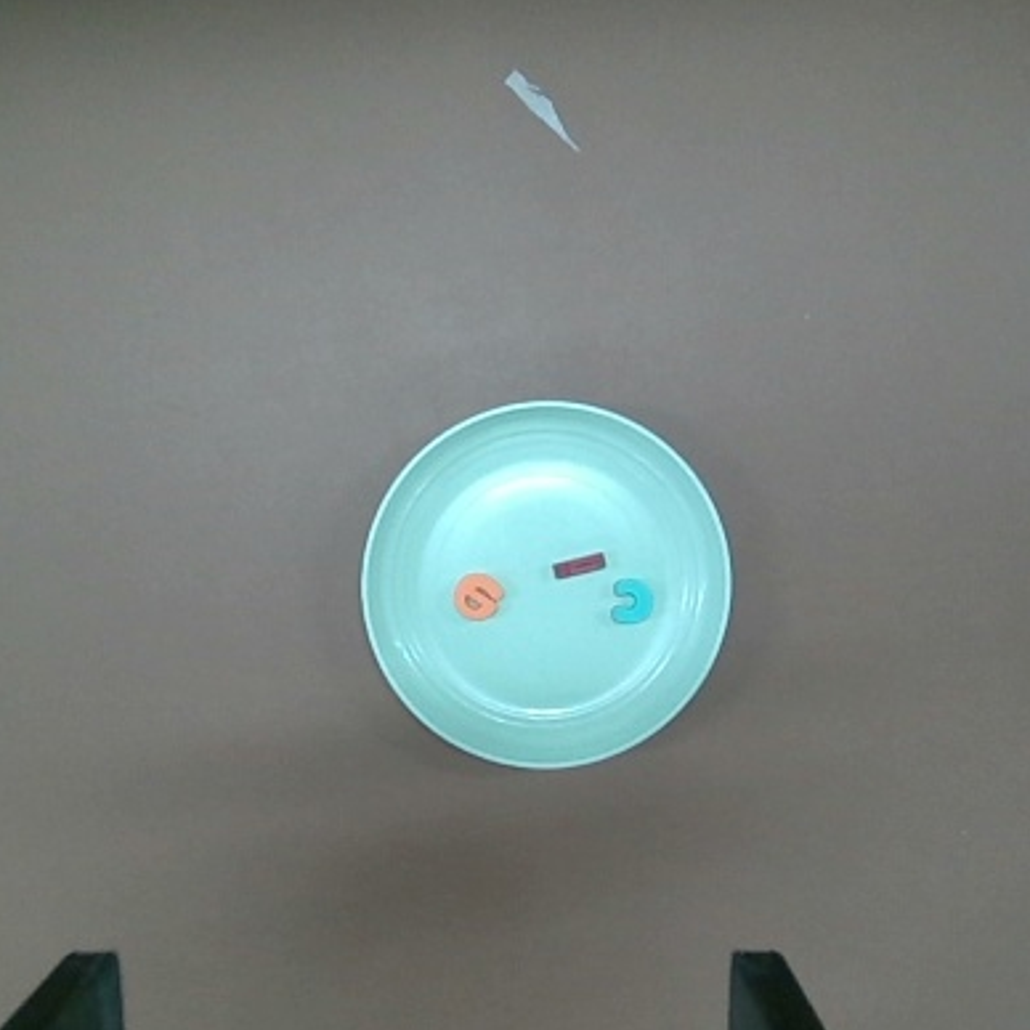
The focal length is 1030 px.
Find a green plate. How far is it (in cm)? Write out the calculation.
Pixel: (553, 659)
Edge pixels: (362, 584), (728, 584)
Size in the image = 728 - 362 = 366 px
Actual size ≈ 19.6 cm
Distance from the camera = focal length · actual size / size in the image = 1030 · 19.6 / 366 = 55.2 cm
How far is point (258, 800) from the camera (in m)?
0.582
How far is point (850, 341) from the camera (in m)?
0.569
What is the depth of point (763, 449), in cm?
57.3
